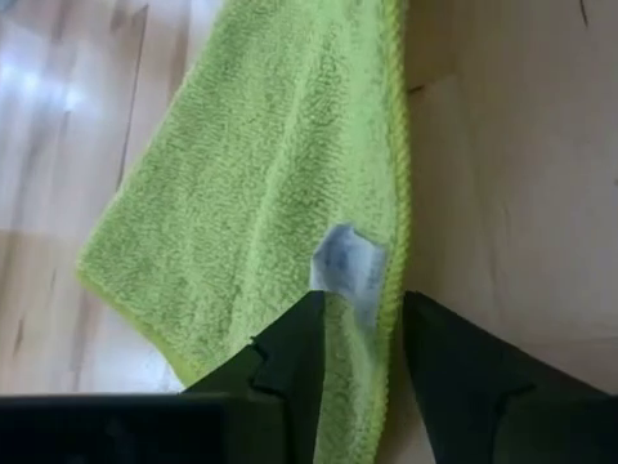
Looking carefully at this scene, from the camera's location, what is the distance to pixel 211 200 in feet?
0.54

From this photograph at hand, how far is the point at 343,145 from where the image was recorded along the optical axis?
0.13 m

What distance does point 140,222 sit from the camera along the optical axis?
7.15 inches

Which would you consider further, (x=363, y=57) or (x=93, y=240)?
(x=93, y=240)

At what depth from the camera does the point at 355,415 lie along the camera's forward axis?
10.7cm

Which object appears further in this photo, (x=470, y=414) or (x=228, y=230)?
(x=228, y=230)

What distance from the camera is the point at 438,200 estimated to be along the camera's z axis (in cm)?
11.3

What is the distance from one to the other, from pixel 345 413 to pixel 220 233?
80mm

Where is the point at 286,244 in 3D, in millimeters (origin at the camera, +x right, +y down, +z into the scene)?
(-7, 4, 134)

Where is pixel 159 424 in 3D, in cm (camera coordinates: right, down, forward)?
(-1.3, 1.6, 3.6)

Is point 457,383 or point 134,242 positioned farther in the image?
point 134,242

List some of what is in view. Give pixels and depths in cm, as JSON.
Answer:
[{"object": "white label", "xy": [349, 263], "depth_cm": 11.5}]

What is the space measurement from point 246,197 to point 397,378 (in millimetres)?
83

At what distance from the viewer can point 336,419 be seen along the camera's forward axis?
10.9cm

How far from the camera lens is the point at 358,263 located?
0.372ft

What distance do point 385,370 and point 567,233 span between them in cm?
5.4

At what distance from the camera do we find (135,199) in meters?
0.19
